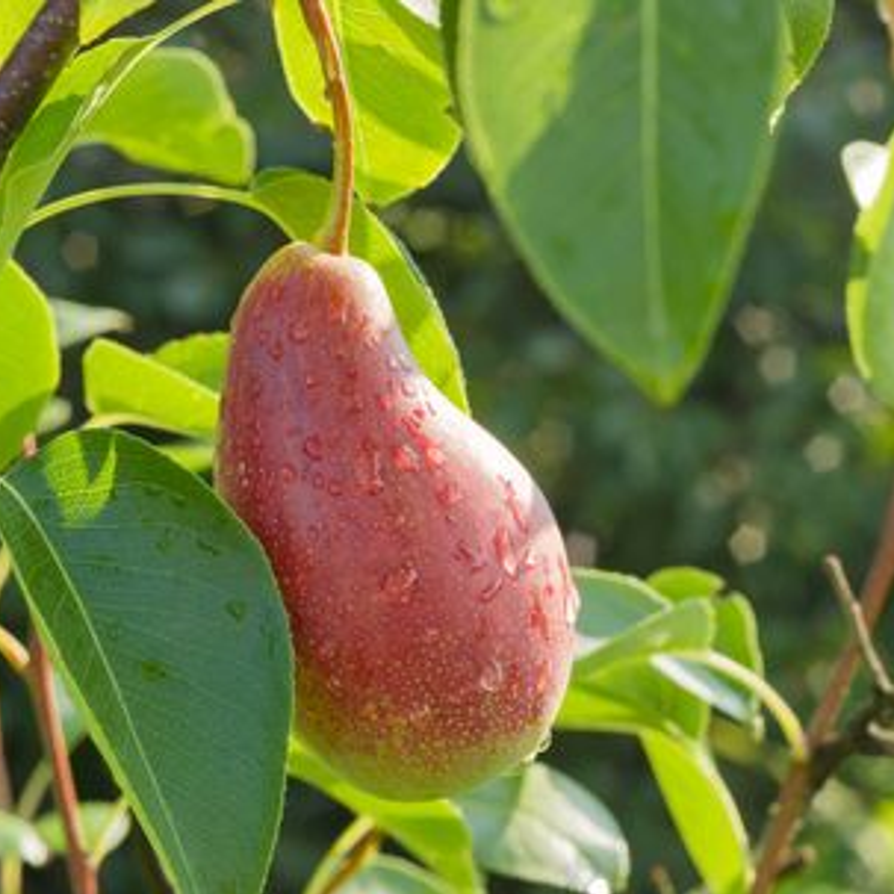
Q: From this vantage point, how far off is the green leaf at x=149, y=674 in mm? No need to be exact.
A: Roughly 691 millimeters.
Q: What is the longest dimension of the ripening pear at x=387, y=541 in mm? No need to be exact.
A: Roughly 98 millimeters.
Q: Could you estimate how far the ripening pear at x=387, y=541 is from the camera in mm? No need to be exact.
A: Roughly 680 millimeters.
